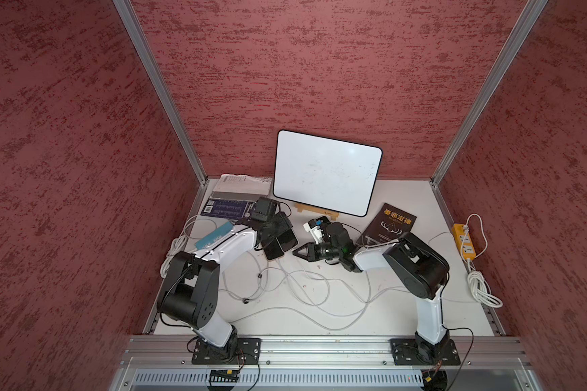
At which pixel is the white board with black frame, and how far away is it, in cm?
(335, 175), 98.2 cm
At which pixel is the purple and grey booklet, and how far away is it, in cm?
(232, 194), 111.9 cm
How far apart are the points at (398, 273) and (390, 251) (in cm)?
5.4
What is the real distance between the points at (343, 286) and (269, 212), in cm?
39.6
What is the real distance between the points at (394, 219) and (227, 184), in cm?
78.4
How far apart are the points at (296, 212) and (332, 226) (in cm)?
32.7
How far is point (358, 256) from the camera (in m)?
0.72
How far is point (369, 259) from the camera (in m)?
0.68
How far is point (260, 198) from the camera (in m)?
0.73
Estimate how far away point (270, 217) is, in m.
0.75
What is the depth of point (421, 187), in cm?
122.0
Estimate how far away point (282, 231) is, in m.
0.84
